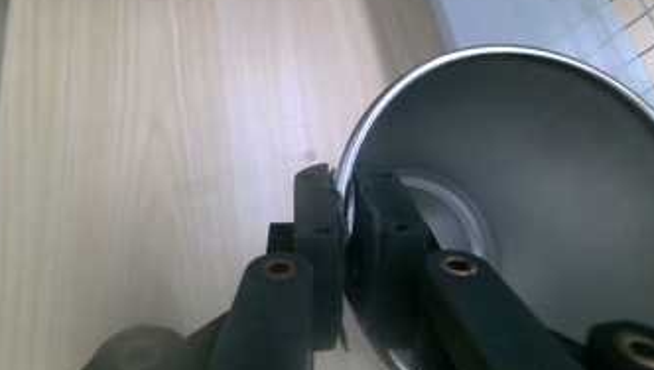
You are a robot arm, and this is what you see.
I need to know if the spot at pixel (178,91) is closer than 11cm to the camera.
no
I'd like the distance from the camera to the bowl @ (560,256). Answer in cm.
around 13.3cm
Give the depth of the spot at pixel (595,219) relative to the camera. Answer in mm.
around 121mm
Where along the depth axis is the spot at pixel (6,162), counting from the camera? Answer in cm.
around 18.5cm
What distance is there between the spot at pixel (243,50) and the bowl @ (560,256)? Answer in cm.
around 19.1cm
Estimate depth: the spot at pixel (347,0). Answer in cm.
around 28.1cm
